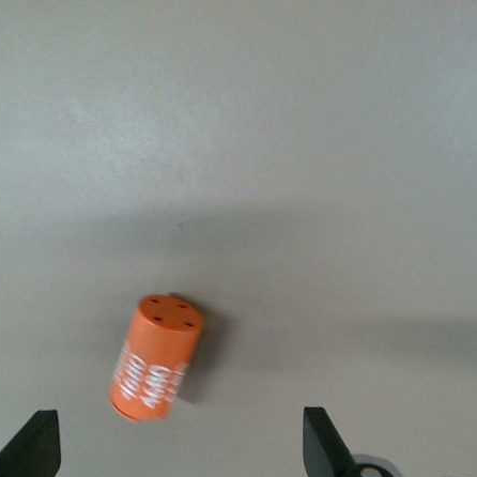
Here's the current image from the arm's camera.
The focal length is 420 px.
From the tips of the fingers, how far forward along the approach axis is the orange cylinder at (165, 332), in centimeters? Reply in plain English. The axial distance from the jaws to the orange cylinder at (165, 332) is 9.6 cm.
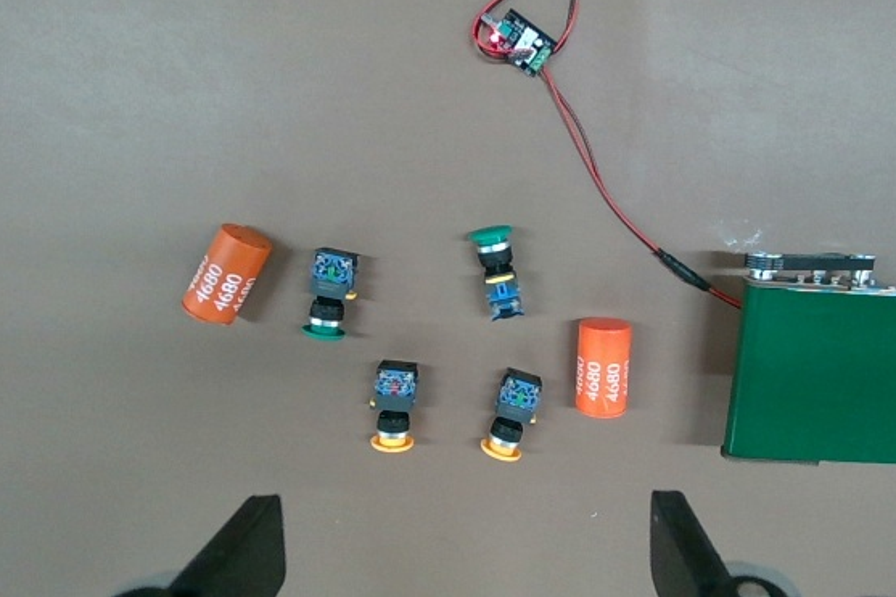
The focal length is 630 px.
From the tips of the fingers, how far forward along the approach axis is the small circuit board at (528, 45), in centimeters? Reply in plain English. The axial distance from the jaws to the small circuit board at (528, 45) is 38.0 cm.
